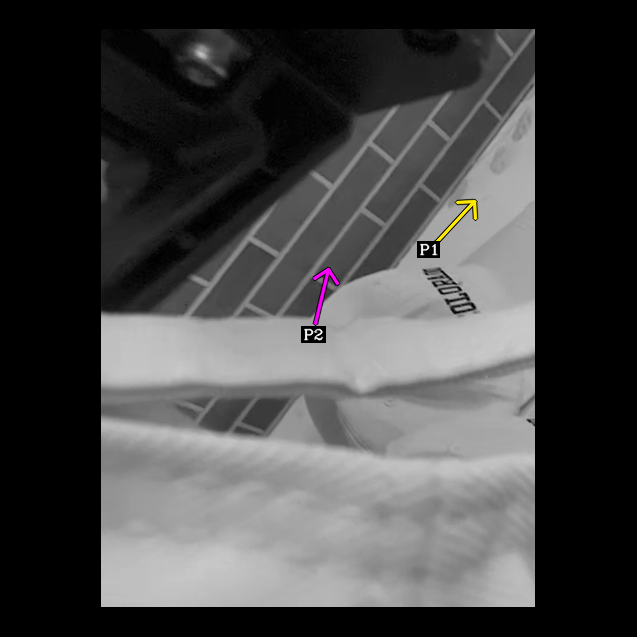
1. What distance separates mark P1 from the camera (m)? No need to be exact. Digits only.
0.59
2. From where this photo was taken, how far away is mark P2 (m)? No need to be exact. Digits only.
0.67
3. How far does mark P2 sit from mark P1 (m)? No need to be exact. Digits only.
0.17
